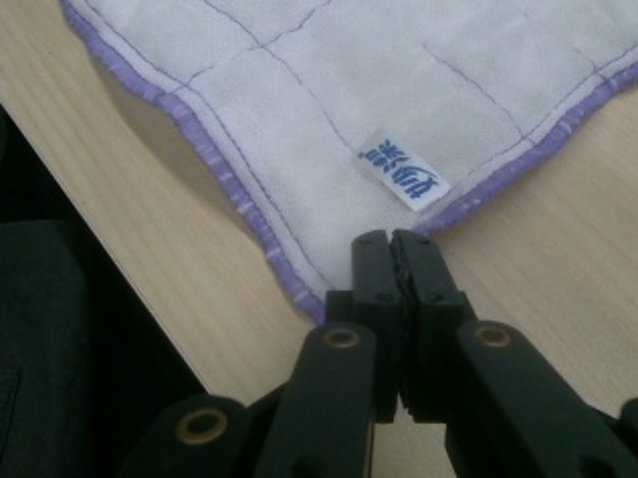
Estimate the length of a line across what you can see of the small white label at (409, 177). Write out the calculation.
Physical size ≈ 2.7 cm
Edge pixels: (369, 141), (435, 201)
Size in pixels = √((435 − 369)² + (201 − 141)²) = 89 px
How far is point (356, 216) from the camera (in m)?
0.108
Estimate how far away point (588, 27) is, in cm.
16.0
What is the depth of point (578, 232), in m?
0.132
